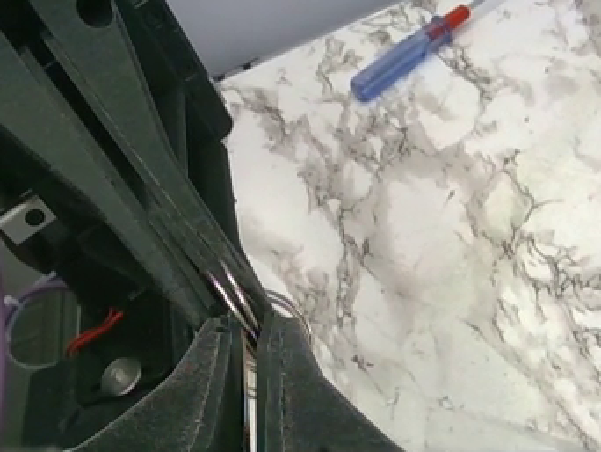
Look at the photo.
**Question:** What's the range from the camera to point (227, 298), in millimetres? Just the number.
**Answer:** 150

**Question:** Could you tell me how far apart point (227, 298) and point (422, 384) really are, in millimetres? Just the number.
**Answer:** 257

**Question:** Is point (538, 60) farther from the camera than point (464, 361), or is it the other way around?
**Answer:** point (538, 60)

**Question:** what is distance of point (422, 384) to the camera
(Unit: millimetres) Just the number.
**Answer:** 381

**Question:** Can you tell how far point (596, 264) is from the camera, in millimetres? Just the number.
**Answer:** 394

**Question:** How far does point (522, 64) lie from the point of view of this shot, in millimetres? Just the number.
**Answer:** 534

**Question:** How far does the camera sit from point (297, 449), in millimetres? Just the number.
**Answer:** 77

